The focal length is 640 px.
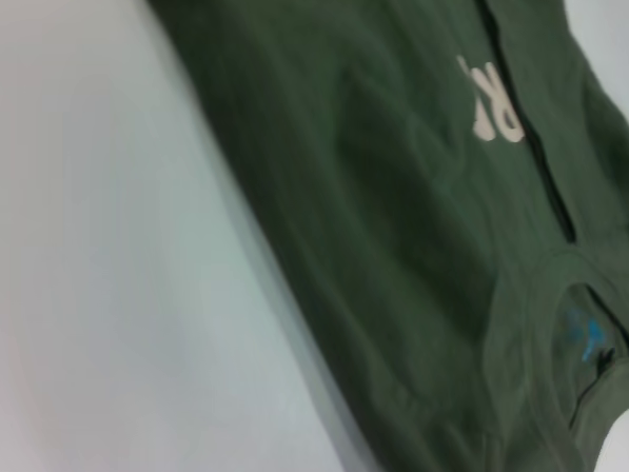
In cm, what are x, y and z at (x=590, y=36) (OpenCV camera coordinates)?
(24.8, -18.0, 58.6)

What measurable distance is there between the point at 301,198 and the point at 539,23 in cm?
32.4

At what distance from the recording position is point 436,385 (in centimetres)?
24.3

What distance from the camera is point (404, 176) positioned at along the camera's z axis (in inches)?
10.03

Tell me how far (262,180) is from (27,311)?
88 millimetres

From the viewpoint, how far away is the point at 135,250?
6.98 inches

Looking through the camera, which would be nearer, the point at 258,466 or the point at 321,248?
the point at 258,466

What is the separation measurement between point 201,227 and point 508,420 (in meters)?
0.159

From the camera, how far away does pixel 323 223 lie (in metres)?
0.223

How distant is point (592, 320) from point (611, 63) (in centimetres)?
33.5

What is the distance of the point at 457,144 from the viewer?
0.311m

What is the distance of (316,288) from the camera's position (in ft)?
0.711

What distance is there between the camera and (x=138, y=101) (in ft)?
0.639

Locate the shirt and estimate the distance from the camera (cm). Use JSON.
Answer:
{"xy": [396, 240], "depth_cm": 24.9}

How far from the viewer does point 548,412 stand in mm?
303

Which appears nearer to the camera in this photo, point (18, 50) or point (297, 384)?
point (18, 50)

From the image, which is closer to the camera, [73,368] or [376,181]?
[73,368]

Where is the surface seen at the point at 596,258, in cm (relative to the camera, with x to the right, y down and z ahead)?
(17.8, 1.4, 41.1)
